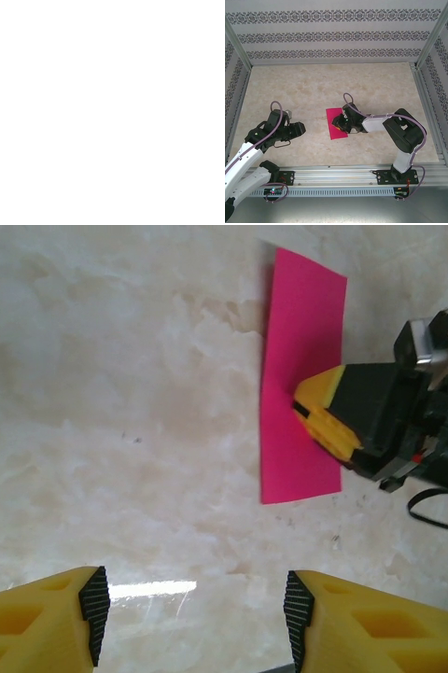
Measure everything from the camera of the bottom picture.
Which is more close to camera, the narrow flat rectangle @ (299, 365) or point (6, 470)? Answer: Point (6, 470) is the nearer one.
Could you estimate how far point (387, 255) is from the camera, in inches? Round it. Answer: Somewhere near 15 inches.
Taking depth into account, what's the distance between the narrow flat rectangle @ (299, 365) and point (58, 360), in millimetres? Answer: 188 millimetres
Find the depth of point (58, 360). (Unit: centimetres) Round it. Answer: Somewhere near 20 centimetres.
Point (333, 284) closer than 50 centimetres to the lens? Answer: Yes
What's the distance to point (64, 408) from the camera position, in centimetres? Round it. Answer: The camera is 20 centimetres from point (64, 408).
